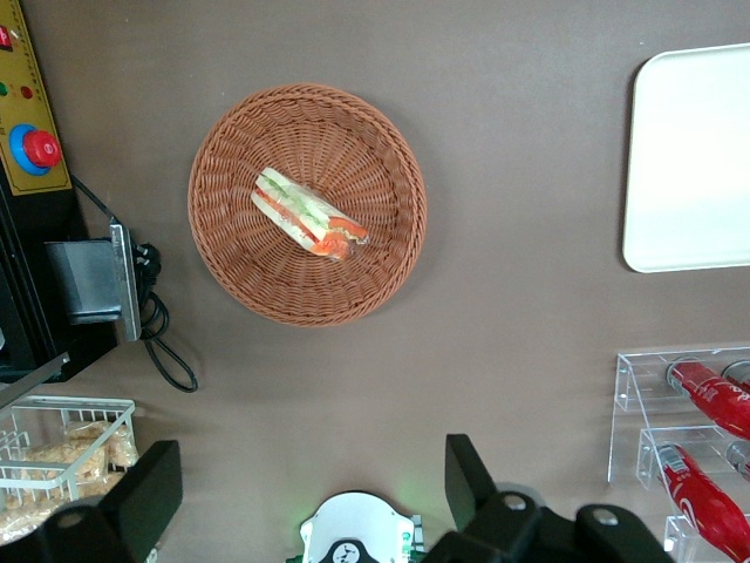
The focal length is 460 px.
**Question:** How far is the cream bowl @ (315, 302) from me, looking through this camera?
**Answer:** cream bowl not visible

**Question:** What's the actual width across the sandwich @ (306, 215)?
**Answer:** 2.1in

**Question:** Give the pixel coordinates of any basket.
**Answer:** (352, 130)

